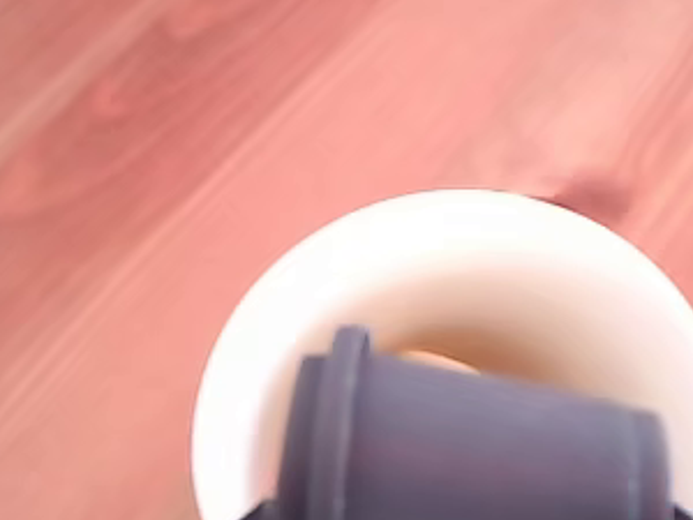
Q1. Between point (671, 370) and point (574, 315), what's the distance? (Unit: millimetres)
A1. 21

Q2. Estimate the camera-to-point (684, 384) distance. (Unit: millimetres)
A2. 162

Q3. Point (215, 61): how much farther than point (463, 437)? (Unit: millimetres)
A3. 175

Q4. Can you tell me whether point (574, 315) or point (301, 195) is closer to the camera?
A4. point (574, 315)

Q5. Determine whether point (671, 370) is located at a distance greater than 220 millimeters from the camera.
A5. No

